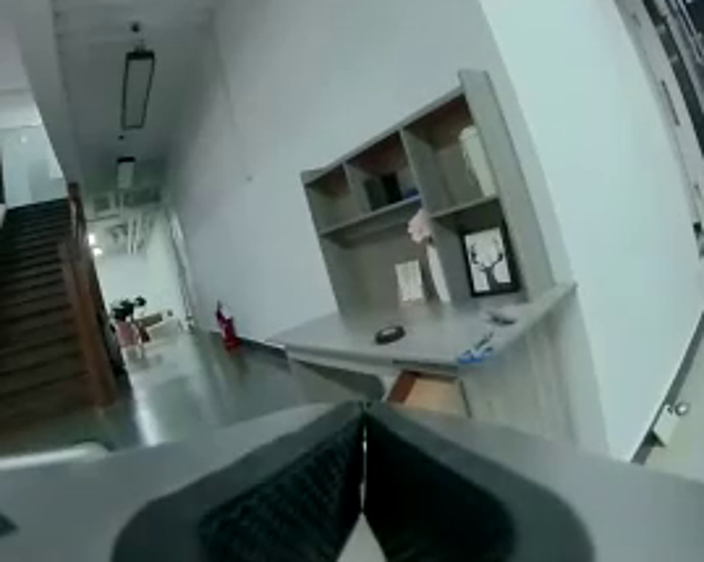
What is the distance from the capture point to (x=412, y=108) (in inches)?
46.75

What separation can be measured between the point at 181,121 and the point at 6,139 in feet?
11.539

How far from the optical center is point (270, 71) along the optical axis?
1.873m

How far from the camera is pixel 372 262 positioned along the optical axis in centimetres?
157.2

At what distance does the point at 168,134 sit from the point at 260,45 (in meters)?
2.718

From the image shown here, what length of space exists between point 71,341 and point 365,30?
3515mm

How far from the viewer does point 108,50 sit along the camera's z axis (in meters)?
2.391

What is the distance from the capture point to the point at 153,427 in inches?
84.26

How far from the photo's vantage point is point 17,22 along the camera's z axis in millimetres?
1542

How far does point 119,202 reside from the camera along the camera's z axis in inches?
177.99

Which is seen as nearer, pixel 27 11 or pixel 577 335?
pixel 577 335

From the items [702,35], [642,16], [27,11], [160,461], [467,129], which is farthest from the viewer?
[702,35]

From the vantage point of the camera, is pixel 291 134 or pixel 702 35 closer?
pixel 291 134

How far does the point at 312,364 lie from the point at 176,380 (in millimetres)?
2131

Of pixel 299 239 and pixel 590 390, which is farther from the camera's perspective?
pixel 299 239

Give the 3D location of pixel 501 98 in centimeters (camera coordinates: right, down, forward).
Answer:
(39.6, -47.4, 92.0)

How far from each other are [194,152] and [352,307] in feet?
8.625

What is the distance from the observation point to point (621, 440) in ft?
3.412

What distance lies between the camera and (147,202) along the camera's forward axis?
469.2 centimetres

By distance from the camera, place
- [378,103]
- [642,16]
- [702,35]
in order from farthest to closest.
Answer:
[702,35], [642,16], [378,103]

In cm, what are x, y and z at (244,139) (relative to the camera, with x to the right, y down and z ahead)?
(-70.4, -89.8, 238.9)

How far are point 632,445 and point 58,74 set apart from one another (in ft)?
12.655

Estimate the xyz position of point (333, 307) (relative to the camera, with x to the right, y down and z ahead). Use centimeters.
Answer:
(-9.5, 13.7, 205.2)
